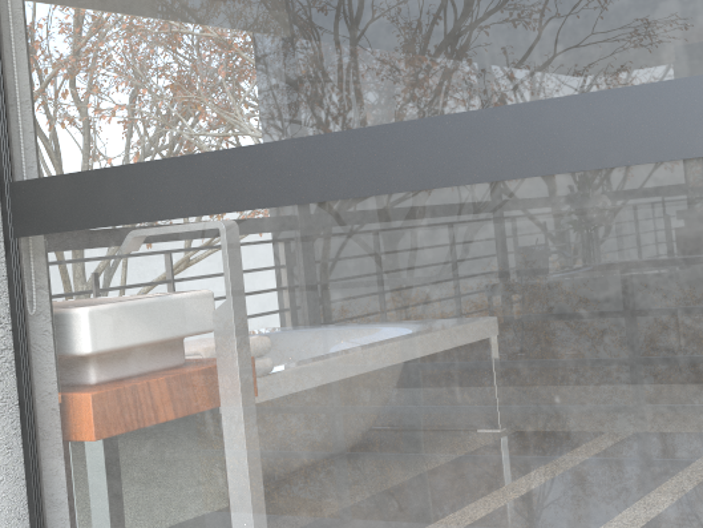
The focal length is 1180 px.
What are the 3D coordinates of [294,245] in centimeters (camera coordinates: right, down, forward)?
(-23, -8, 477)

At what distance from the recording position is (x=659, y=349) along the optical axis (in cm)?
164

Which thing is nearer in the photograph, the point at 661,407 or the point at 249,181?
the point at 661,407

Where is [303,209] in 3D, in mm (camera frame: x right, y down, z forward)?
(-83, -96, 2074)

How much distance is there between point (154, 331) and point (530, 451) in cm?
161

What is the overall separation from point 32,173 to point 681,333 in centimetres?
213

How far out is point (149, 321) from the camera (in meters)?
2.92

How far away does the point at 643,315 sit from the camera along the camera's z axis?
1656mm

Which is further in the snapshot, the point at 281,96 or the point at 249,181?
the point at 281,96

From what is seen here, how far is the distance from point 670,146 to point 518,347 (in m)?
0.52

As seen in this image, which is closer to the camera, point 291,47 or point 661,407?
point 661,407

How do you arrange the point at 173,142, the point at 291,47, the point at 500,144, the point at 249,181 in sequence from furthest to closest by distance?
the point at 173,142 > the point at 291,47 > the point at 249,181 > the point at 500,144

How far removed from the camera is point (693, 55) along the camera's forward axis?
289 cm

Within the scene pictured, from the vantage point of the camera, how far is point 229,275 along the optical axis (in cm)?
301

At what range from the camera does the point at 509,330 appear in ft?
3.24

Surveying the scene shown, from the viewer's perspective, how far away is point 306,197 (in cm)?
166

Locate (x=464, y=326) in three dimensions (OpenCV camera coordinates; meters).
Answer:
(0.13, 0.07, 1.34)

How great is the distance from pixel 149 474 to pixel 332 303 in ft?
4.64

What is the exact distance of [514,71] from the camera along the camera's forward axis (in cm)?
250

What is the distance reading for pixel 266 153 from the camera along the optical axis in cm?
169

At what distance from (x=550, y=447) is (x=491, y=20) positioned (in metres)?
1.46

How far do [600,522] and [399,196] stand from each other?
2.96 ft

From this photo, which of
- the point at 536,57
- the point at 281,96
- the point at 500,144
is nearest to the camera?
the point at 500,144
